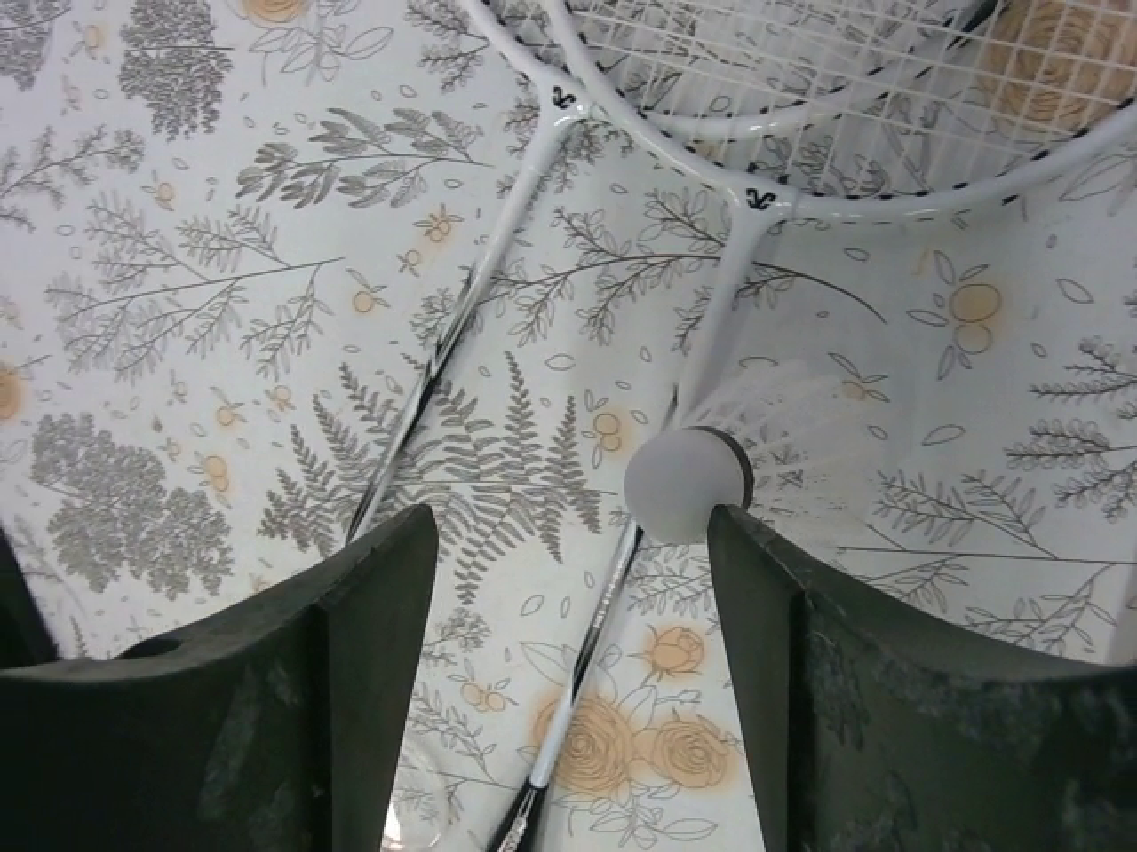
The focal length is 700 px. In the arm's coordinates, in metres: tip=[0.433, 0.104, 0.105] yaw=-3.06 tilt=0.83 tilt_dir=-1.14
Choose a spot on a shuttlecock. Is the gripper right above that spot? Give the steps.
Shuttlecock: pixel (686, 489)
Where the gripper would land: (666, 462)
Error right in the image ≈ 0.020 m
Error up in the image ≈ 0.003 m
Image right, in the arm's axes = (cos(yaw), sin(yaw)) = (cos(-3.06), sin(-3.06)) = (-0.997, -0.082)
Image up, in the arm's axes = (-sin(yaw), cos(yaw)) = (0.082, -0.997)
Move = error right × image right + error up × image up = 0.020 × (-0.997, -0.082) + 0.003 × (0.082, -0.997) = (-0.020, -0.005) m
Target = tip + move = (0.433, 0.104) + (-0.020, -0.005) = (0.413, 0.099) m
Distance to move = √((-0.020)² + (-0.005)²) = 0.021 m
Lined up (within 0.02 m)? 0.021 ≥ 0.02, so no
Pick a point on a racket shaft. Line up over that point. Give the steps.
Racket shaft: pixel (720, 302)
Where the gripper would land: (666, 462)
Error right in the image ≈ 0.019 m
Error up in the image ≈ 0.052 m
Image right, in the arm's axes = (cos(yaw), sin(yaw)) = (cos(-3.06), sin(-3.06)) = (-0.997, -0.082)
Image up, in the arm's axes = (-sin(yaw), cos(yaw)) = (0.082, -0.997)
Move = error right × image right + error up × image up = 0.019 × (-0.997, -0.082) + 0.052 × (0.082, -0.997) = (-0.015, -0.053) m
Target = tip + move = (0.433, 0.104) + (-0.015, -0.053) = (0.418, 0.051) m
Distance to move = √((-0.015)² + (-0.053)²) = 0.055 m
Lined up before moving (within 0.02 m)? 0.055 ≥ 0.02, so no
